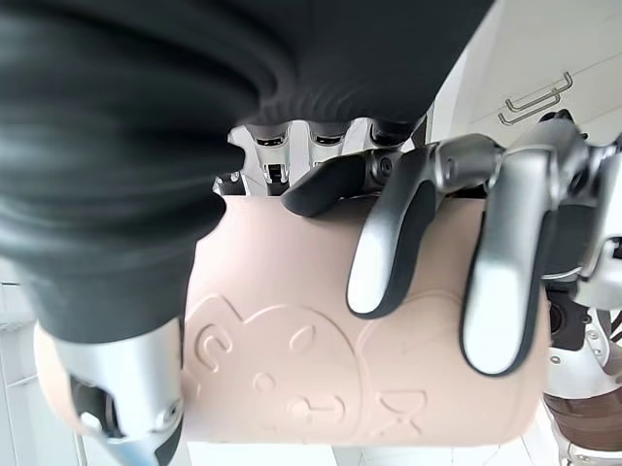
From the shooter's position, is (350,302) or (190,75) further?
(350,302)

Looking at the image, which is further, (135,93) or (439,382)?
(439,382)

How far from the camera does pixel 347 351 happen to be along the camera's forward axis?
10.2 cm

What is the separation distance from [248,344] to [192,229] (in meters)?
0.056

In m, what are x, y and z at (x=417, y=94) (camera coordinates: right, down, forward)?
(0.032, -0.040, 0.080)

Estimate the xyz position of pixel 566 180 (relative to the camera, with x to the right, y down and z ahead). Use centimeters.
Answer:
(7.7, -2.0, 8.7)

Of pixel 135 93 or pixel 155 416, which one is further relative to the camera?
pixel 155 416

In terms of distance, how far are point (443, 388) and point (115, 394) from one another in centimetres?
10.0

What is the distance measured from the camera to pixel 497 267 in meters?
0.085

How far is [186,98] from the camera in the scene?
0.160 feet

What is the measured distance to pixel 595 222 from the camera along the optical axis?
4.18 inches

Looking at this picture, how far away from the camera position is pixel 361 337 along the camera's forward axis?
10.2 centimetres

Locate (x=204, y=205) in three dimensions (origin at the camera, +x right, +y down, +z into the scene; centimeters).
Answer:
(-1.9, -0.9, 6.3)

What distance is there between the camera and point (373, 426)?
10.6 centimetres

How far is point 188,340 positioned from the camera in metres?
0.107

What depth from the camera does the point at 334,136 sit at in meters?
0.130

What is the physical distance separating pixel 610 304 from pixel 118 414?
175 mm

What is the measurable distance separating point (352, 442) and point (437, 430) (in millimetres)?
31

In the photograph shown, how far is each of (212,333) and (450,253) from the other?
8.8 centimetres

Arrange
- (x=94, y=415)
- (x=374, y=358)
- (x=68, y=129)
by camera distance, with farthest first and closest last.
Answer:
(x=374, y=358) > (x=94, y=415) > (x=68, y=129)

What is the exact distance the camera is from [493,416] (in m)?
0.108

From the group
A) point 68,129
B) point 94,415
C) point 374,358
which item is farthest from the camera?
point 374,358

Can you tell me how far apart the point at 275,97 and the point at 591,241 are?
124 mm
